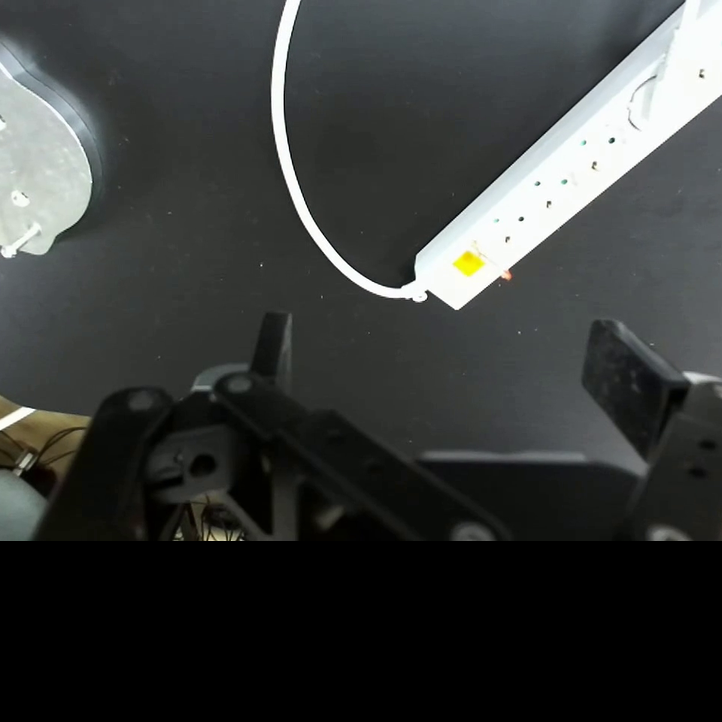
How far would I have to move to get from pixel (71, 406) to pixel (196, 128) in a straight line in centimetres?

41.5 centimetres

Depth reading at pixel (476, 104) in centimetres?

41.9 centimetres

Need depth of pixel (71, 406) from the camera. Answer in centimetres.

65.9 centimetres

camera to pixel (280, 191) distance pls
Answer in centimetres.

47.4 centimetres

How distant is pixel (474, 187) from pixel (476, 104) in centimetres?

6.8 centimetres

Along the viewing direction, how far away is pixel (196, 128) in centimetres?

44.9 centimetres

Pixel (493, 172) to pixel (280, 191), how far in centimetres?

17.8 centimetres

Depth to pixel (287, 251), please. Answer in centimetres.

50.8 centimetres

